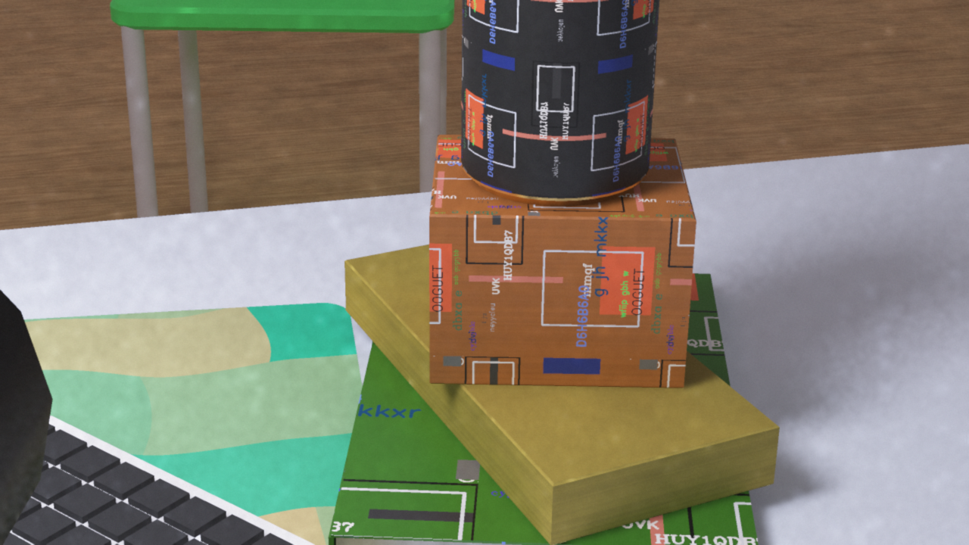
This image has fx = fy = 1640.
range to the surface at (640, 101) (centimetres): 61.4
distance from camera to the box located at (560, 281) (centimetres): 62.3
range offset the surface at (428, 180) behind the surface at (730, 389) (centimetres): 153.0
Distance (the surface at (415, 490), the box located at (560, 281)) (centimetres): 9.7
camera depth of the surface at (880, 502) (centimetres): 64.0
